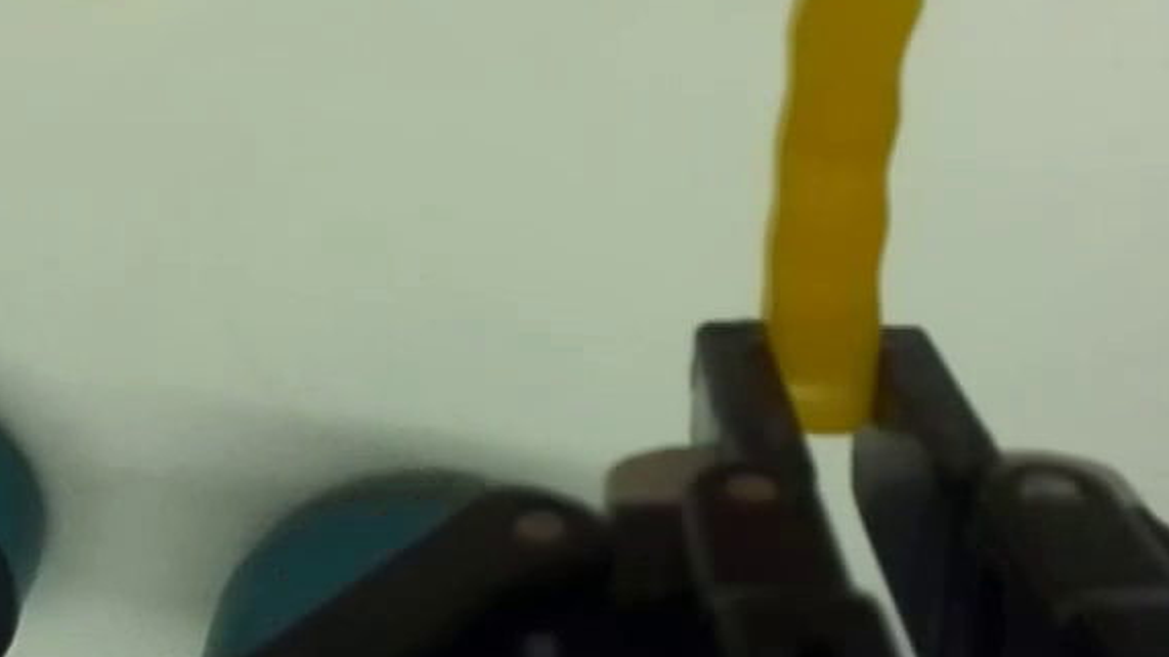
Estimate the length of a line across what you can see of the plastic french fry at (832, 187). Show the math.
Real size ≈ 1.2 cm
Edge pixels: (774, 180), (888, 194)
Apparent size = √((888 - 774)² + (194 - 180)²) = 115 px
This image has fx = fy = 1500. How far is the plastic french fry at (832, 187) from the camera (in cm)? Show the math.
Distance = focal length · real size / apparent size = 1500 · 1.2 / 115 = 15.7 cm
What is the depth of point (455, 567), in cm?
11.6
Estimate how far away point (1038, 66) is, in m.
0.30
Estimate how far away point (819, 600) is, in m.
0.10
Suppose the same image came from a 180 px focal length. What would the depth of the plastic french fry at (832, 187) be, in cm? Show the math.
Distance = focal length · real size / apparent size = 180 · 1.2 / 115 = 1.9 cm
